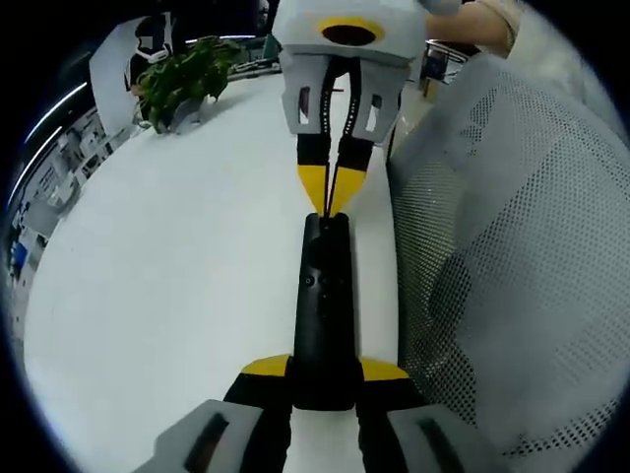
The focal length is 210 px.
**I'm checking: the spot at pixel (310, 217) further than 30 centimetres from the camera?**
no

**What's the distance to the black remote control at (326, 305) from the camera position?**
12.3 centimetres

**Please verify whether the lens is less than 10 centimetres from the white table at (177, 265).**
no

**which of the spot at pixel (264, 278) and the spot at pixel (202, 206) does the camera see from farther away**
the spot at pixel (202, 206)

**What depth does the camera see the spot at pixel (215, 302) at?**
14.4 centimetres

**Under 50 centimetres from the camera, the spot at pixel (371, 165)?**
yes

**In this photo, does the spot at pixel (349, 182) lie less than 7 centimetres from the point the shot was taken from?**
no

